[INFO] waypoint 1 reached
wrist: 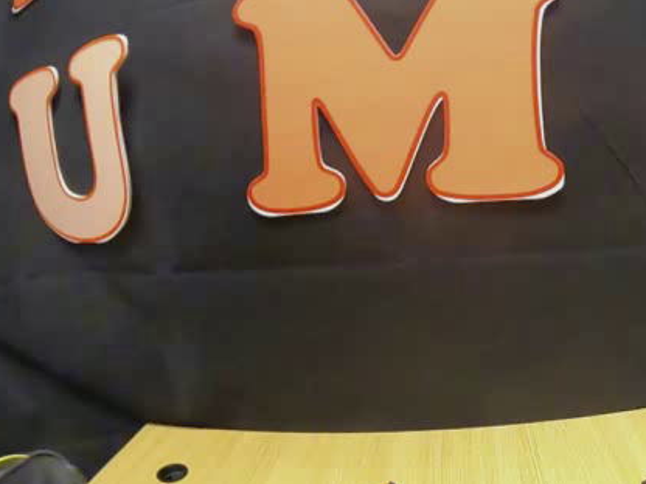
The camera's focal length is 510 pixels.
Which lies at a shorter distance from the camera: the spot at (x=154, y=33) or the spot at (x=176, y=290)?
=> spot at (x=154, y=33)
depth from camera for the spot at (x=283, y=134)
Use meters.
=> 0.555
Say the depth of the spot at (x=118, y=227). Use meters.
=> 0.654
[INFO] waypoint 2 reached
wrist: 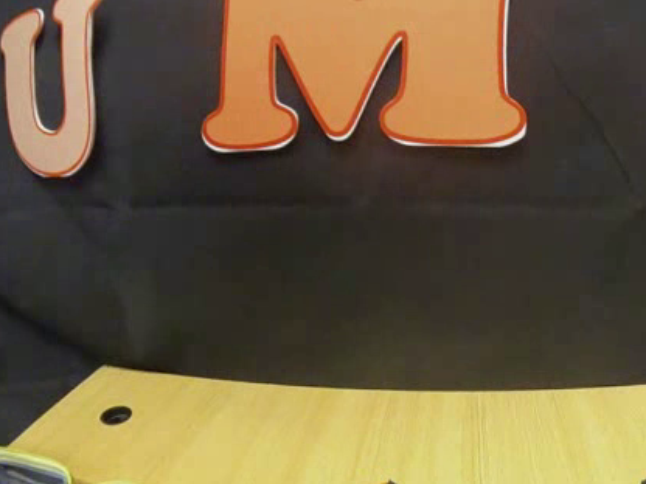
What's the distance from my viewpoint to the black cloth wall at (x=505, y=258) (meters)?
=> 0.538
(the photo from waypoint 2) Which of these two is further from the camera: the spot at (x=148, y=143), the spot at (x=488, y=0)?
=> spot at (x=148, y=143)
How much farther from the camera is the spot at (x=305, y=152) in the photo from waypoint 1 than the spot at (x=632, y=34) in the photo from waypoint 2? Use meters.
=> 0.155
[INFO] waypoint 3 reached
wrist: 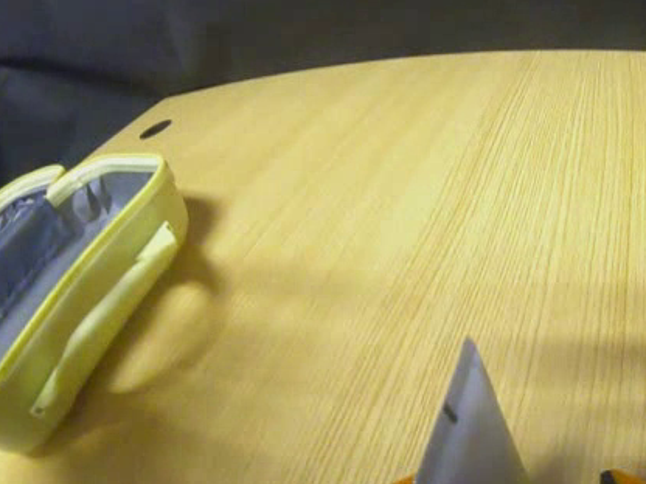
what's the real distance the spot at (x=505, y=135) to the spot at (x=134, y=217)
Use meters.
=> 0.300
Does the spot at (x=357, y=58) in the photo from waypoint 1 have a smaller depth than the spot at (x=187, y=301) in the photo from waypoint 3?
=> no
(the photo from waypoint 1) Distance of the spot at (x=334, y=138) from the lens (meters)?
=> 0.544
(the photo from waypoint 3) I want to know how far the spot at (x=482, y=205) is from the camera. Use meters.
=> 0.325
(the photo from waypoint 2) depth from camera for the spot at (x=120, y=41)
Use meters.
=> 0.558
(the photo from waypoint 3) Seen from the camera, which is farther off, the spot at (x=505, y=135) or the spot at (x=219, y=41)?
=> spot at (x=219, y=41)
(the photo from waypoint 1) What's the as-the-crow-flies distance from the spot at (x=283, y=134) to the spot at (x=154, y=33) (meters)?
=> 0.241
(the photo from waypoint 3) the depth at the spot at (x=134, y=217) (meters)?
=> 0.346
